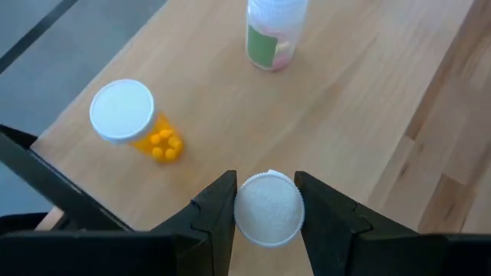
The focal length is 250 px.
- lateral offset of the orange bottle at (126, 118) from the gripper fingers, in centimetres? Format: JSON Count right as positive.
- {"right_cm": -5.7}
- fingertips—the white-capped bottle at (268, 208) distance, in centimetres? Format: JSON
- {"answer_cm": 2.3}
